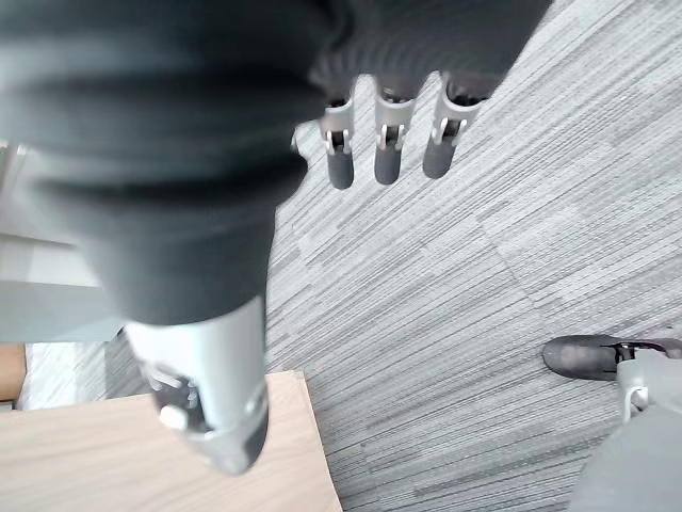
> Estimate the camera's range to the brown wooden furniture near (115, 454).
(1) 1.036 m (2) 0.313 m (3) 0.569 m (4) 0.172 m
3
